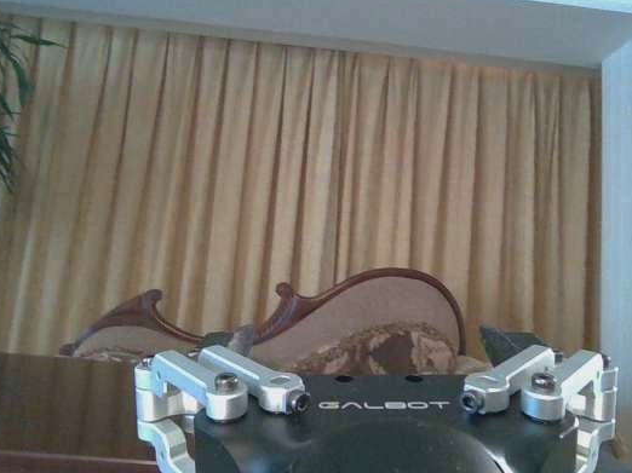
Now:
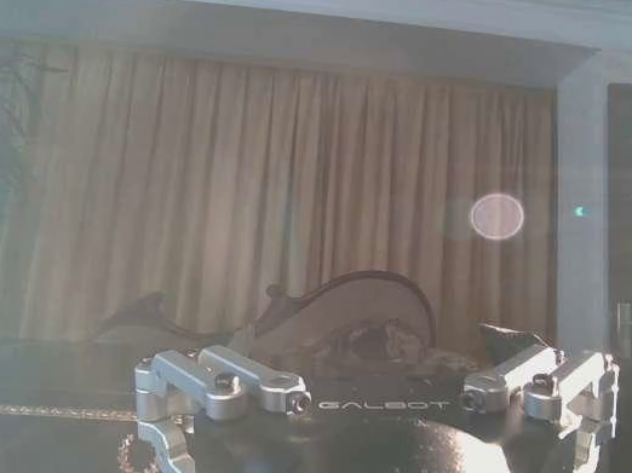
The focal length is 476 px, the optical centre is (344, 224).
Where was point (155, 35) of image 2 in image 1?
[156, 8]
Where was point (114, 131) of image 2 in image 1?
[113, 114]
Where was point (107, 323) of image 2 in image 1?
[98, 324]
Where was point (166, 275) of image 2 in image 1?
[167, 271]
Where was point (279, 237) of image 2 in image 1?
[290, 231]
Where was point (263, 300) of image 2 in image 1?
[272, 300]
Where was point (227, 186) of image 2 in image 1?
[234, 175]
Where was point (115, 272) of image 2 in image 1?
[113, 267]
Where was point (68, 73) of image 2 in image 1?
[64, 51]
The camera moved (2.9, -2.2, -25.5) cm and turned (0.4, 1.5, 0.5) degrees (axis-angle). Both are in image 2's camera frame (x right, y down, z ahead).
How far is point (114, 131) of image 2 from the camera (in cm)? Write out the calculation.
Same point in image 1: (113, 114)
Lens distortion: small
Corrected for the turn = (113, 114) rotated by (-0.4, -1.5, -0.5) degrees = (97, 118)
Shift in x = 97 - 114 = -17 px
Pixels from centre = 97 - 344 = -247 px
Depth = (focal length * move right - pixels from centre * move ahead) / shift = (476 * 2.9 - (-247) * (-25.5)) / (-17) = (1380.4 - 6298.5) / (-17) = -4918.1 / (-17) = 289.3 cm
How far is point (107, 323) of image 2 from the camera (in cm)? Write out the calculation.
Same point in image 1: (98, 324)
Lens distortion: small
Corrected for the turn = (98, 324) rotated by (-0.4, -1.5, -0.5) degrees = (83, 331)
Shift in x = 83 - 107 = -24 px
Pixels from centre = 83 - 344 = -261 px
Depth = (focal length * move right - pixels from centre * move ahead) / shift = (476 * 2.9 - (-261) * (-25.5)) / (-24) = (1380.4 - 6655.5) / (-24) = -5275.1 / (-24) = 219.8 cm
